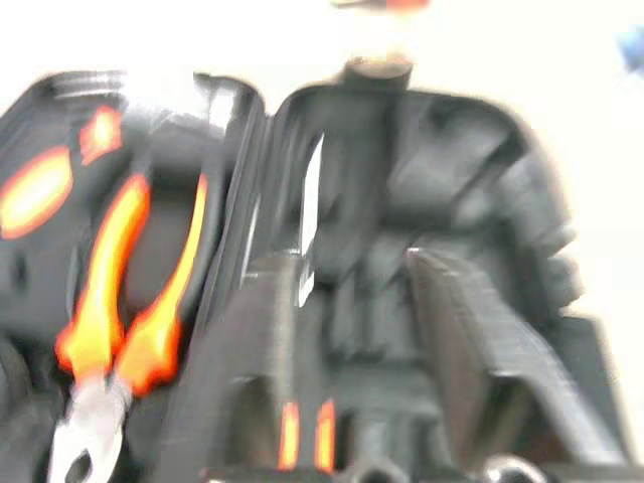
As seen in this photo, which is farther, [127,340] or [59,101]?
[59,101]

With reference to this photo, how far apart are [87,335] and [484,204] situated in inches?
7.11

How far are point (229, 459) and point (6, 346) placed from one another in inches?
4.25

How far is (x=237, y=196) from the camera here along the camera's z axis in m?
0.176

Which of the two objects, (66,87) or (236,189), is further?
(66,87)

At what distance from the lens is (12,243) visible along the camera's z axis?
157 millimetres

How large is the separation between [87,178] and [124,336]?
0.251 ft

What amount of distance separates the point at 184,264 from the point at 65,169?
7.6 centimetres

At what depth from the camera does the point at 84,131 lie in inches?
7.52

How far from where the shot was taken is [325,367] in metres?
0.146

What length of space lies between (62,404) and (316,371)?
87 millimetres

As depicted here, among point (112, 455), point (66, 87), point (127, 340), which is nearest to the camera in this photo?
point (112, 455)

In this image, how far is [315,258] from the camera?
16.8 centimetres

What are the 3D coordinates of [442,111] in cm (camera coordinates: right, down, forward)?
(6.7, -7.4, 22.2)

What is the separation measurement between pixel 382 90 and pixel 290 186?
0.284ft

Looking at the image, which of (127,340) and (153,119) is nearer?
(127,340)

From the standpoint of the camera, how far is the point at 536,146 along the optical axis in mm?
207

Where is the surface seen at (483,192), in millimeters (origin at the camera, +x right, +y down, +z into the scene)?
(80, -25, 198)

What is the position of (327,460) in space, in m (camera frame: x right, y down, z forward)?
(0.001, 0.072, 0.131)

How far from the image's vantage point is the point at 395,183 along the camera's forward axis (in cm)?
19.1

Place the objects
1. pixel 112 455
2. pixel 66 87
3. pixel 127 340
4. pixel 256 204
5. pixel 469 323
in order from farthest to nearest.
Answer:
pixel 66 87, pixel 256 204, pixel 127 340, pixel 112 455, pixel 469 323

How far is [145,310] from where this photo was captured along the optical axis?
155 millimetres

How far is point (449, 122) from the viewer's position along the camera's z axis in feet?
0.726
